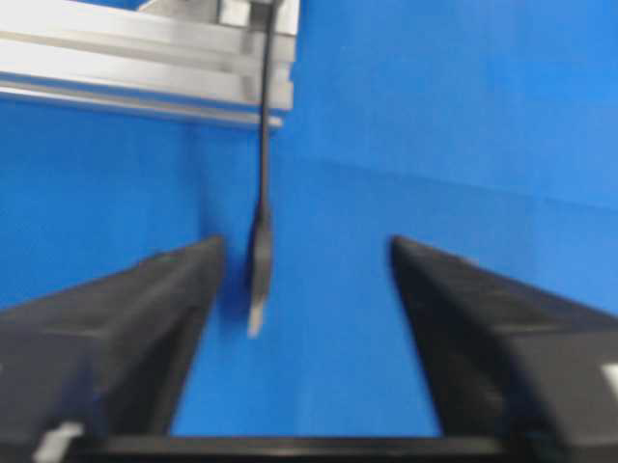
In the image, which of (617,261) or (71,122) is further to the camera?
(617,261)

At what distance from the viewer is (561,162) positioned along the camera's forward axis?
27.3 cm

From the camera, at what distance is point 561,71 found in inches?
11.12

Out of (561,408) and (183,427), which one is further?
(183,427)

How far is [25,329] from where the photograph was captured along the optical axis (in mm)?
81

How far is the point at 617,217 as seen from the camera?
274 mm

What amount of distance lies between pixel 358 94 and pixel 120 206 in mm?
107

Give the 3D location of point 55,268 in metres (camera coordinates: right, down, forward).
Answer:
(-0.086, 0.015, 0.217)

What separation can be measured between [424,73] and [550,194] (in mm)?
77

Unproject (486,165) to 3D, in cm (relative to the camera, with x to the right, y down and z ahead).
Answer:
(8.1, -2.7, 26.4)

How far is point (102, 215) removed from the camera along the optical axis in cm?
22.4

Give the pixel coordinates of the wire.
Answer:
(262, 193)

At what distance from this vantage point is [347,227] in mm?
245

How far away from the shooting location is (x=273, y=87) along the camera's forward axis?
220 millimetres

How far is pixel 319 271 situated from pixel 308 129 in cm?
5.8

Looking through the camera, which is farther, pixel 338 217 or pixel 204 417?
pixel 338 217

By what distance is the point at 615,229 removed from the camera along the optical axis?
273mm
